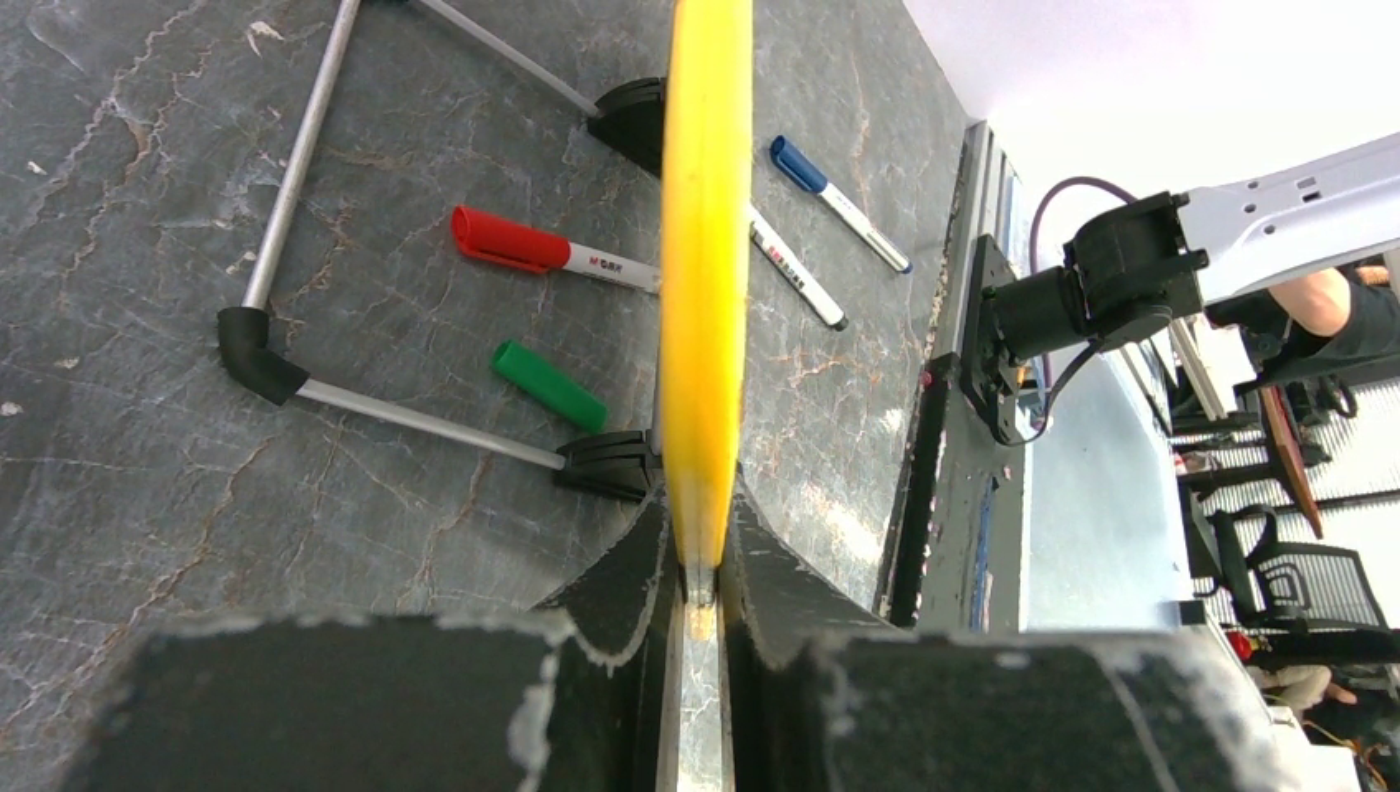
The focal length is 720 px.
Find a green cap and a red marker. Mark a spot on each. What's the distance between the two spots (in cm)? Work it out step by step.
Green cap: pixel (517, 363), depth ≈ 22.8 cm
Red marker: pixel (497, 240), depth ≈ 23.4 cm
Difference across the image ≈ 4.2 cm
Depth difference = 23.4 - 22.8 = 0.6 cm
Distance = √(difference across the image² + depth difference²) = √(4.2² + 0.6²) = 4.2 cm
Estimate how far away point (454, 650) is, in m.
0.036
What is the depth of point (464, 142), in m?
0.245
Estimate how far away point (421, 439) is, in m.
0.205
